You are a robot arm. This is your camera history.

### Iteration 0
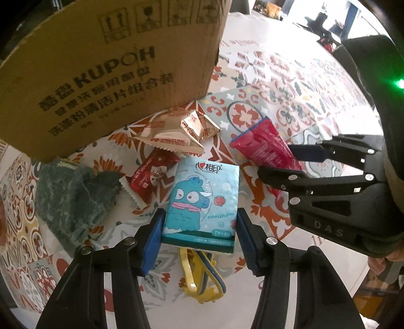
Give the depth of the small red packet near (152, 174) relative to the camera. 5.3 inches.
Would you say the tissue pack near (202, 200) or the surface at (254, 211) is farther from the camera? The surface at (254, 211).

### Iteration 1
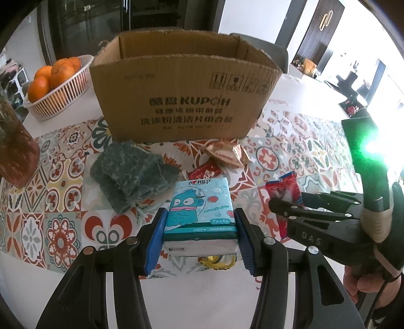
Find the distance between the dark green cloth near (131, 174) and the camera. 7.1 inches.
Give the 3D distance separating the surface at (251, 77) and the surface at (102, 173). 9.1 inches.
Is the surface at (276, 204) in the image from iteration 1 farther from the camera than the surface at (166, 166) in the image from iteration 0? Yes.

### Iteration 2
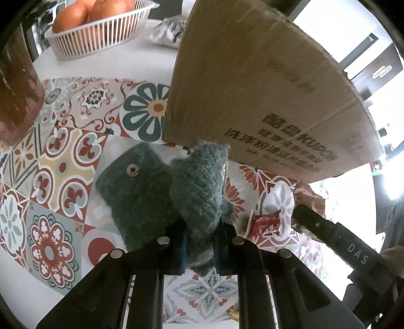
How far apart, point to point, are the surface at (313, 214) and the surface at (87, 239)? 8.9 inches.
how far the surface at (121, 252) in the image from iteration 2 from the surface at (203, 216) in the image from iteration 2 2.0 inches.
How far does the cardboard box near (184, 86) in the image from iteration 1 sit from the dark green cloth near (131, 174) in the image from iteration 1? 4.9 inches.
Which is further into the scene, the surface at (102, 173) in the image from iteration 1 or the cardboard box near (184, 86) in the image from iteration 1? The surface at (102, 173) in the image from iteration 1.
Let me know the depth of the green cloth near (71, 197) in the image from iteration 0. 4.0 inches.
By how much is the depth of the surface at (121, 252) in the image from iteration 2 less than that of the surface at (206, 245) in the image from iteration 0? 1.4 inches.
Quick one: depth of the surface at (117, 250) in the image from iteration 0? 2.5 inches.
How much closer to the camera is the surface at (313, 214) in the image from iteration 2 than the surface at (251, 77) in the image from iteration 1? 1.4 inches.
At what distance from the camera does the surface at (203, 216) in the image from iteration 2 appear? 3.4 inches.
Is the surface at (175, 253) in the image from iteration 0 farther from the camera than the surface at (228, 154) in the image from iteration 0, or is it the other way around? The surface at (228, 154) in the image from iteration 0.
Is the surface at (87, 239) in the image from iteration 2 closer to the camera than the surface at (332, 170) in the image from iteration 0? Yes.
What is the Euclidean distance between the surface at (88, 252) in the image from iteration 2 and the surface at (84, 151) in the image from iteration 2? 4.3 inches.
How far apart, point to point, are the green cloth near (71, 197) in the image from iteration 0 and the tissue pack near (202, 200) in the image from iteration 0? 4.6 inches.
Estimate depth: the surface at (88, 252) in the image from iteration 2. 4.3 inches.
